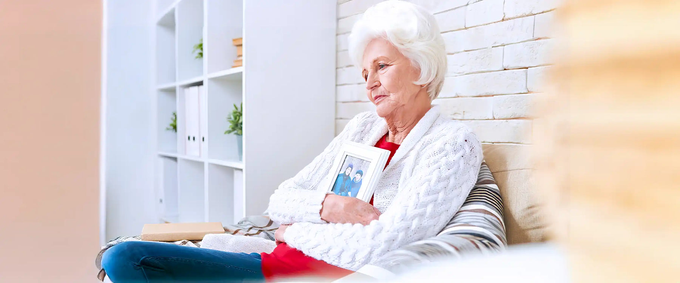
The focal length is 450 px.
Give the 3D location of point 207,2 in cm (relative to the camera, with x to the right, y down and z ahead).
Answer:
(-44, -46, 150)

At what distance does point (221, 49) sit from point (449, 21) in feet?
2.77

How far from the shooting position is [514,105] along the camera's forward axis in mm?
943

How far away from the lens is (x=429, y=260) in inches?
19.4

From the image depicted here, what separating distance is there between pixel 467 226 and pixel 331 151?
420 mm

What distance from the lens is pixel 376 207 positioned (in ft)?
2.78

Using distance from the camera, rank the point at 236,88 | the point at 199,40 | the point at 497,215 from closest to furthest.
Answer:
1. the point at 497,215
2. the point at 236,88
3. the point at 199,40

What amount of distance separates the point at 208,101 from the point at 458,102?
0.93 meters

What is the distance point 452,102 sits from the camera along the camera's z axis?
43.6 inches

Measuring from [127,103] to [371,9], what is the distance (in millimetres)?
1865

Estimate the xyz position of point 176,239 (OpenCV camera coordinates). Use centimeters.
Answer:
(-36, 21, 98)

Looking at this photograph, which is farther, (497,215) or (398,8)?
(398,8)

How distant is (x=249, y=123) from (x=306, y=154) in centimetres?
21

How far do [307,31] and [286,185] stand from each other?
637 millimetres

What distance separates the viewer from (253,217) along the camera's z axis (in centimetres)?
114

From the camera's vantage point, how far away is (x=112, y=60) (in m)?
2.28

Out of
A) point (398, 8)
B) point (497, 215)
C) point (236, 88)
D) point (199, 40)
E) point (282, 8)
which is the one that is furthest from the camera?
point (199, 40)

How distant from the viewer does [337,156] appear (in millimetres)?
949

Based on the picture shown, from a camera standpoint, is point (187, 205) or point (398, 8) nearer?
point (398, 8)

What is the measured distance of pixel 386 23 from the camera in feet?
2.83

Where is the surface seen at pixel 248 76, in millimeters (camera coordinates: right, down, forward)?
(-275, -197, 1354)

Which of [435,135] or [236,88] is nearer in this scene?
[435,135]

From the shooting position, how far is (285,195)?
0.92 meters
